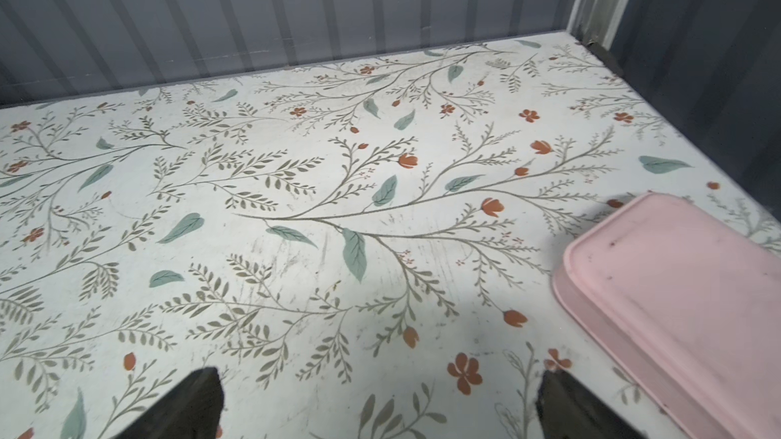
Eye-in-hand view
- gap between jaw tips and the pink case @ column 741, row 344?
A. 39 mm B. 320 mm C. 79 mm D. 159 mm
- D
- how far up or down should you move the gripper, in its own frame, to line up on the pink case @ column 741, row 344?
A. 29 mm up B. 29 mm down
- B
